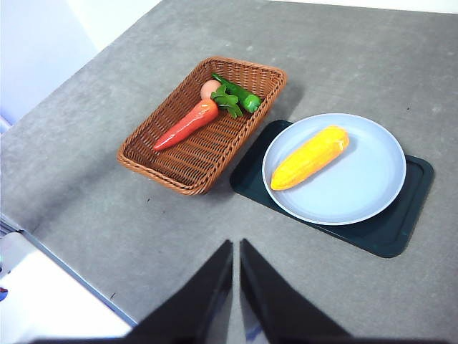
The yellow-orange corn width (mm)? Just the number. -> 44
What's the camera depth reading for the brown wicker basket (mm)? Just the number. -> 565
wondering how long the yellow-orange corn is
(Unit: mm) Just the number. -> 137
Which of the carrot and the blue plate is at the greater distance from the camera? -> carrot
